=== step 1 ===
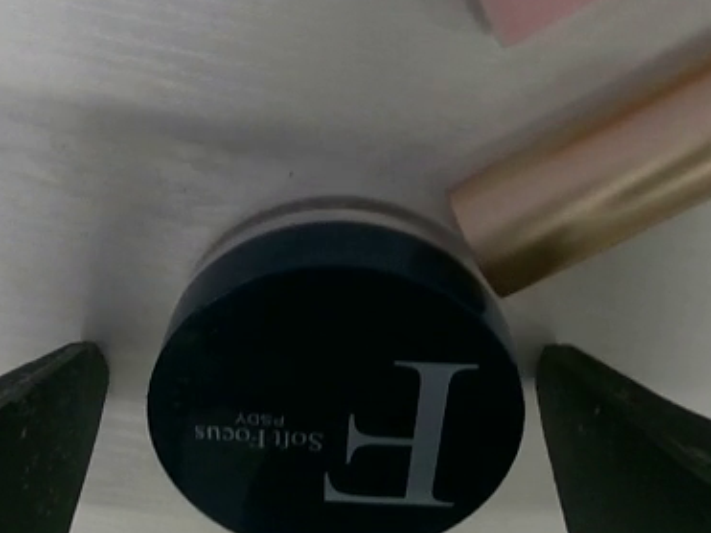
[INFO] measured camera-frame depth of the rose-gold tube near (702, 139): 11.0 cm
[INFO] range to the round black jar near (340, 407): 12.4 cm
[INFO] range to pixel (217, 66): 12.1 cm
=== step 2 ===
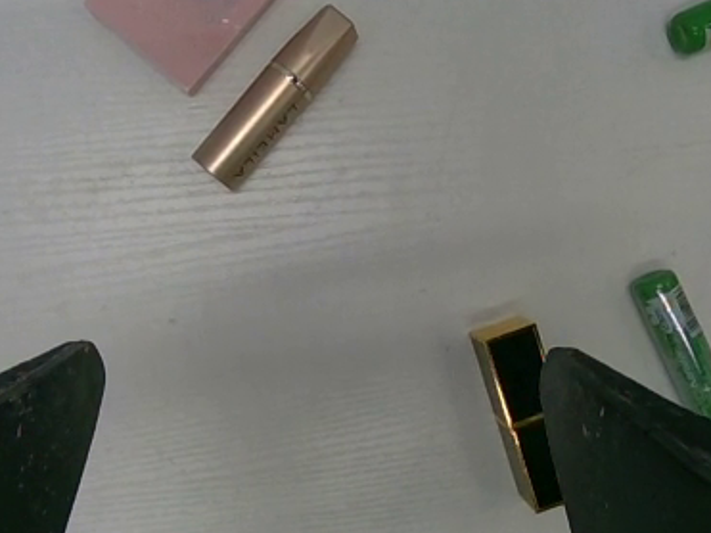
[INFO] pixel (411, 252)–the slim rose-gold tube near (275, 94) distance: 8.3 cm
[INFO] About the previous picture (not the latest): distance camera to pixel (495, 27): 11.2 cm
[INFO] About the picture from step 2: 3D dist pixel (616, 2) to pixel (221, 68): 16.5 cm
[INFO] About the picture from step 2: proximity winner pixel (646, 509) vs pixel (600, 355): pixel (646, 509)
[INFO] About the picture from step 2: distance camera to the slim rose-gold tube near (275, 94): 28.3 cm
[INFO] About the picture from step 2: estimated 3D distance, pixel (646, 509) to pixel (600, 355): 22.7 cm
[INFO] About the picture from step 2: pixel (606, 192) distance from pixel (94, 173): 20.9 cm
